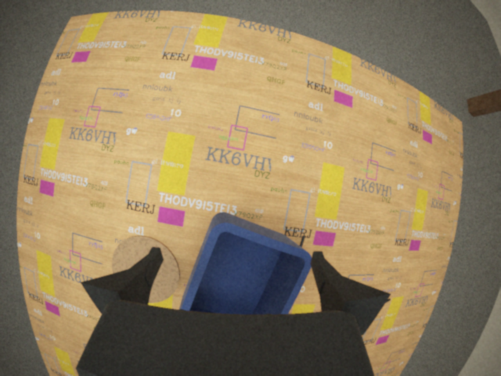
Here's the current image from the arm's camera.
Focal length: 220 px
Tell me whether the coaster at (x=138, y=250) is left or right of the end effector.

Left!

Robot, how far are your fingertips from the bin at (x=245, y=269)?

It's 13.0 centimeters.

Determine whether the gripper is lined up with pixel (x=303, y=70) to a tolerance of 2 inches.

No

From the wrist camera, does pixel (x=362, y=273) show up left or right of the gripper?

From what I can see, right.

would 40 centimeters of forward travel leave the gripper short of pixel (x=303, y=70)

No

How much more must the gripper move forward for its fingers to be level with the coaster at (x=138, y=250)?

7.5 centimeters.

